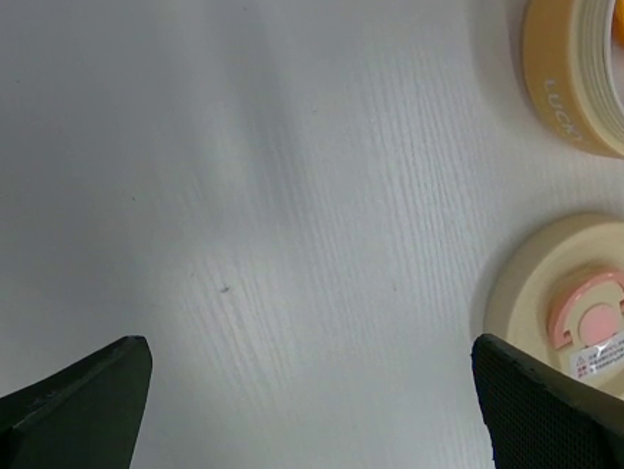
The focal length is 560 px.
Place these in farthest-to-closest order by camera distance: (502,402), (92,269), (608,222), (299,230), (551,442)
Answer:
(608,222)
(299,230)
(92,269)
(502,402)
(551,442)

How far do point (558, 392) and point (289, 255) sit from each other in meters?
0.179

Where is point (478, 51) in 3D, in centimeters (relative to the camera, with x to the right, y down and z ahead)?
(7.9, -8.6, 27.4)

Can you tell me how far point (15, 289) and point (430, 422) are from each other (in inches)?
8.85

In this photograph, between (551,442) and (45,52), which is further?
(45,52)

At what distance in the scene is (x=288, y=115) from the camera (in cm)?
25.5

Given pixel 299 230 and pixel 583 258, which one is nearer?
pixel 299 230

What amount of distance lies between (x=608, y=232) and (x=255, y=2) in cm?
21.1

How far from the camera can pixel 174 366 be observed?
0.867 ft

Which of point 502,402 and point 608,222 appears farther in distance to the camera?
point 608,222

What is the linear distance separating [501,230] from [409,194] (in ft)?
0.190

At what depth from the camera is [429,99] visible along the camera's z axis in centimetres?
27.2

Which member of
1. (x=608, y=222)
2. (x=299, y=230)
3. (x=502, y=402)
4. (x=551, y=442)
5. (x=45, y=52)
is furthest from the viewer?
(x=608, y=222)

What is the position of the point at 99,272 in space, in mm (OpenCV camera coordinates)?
(-94, 17, 246)

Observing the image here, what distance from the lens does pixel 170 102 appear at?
0.790 feet

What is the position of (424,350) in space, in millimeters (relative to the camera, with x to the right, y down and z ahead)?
(61, 63, 300)

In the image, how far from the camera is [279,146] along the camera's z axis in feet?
0.843

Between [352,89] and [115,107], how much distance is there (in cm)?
10.4

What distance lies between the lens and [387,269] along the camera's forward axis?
284 millimetres

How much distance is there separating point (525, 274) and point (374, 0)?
0.153m

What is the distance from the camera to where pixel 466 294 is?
0.985ft

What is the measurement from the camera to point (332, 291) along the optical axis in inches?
10.97

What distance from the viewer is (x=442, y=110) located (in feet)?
0.901
